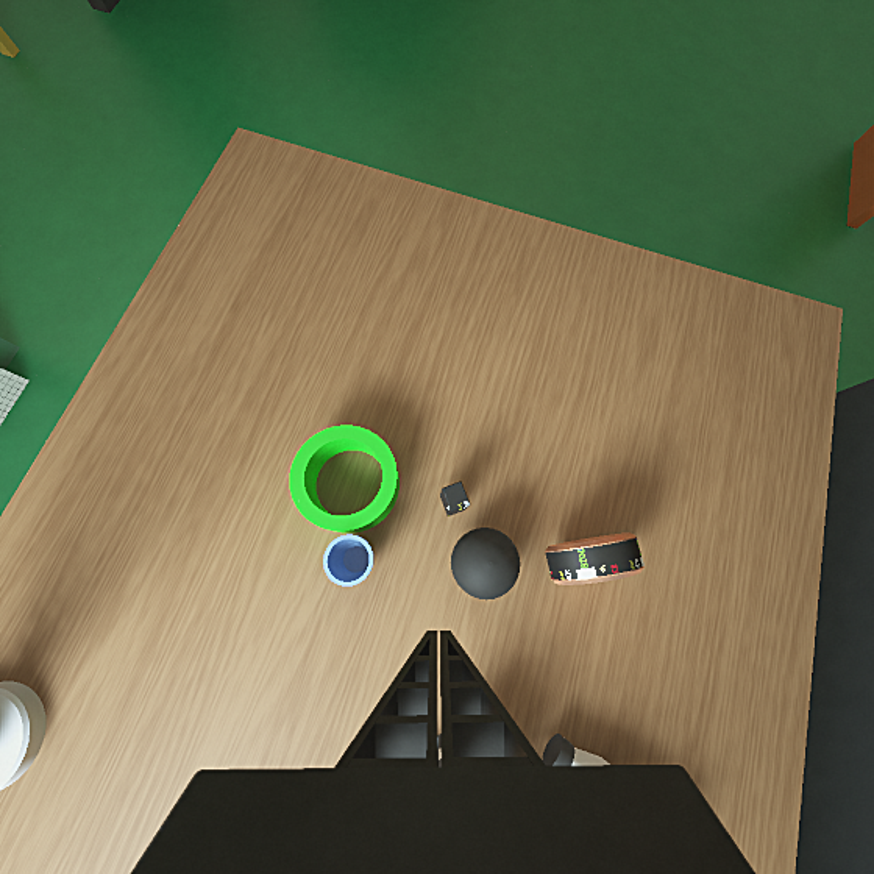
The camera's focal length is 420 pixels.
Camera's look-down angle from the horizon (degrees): 75
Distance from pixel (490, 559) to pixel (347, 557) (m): 0.15
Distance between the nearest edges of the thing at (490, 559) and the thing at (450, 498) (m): 0.02
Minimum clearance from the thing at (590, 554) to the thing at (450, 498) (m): 0.09
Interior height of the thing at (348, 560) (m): 0.05
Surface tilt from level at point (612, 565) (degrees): 1
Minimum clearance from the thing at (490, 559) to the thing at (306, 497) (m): 0.08
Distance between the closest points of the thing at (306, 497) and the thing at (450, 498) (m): 0.04
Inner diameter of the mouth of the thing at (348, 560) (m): 0.04
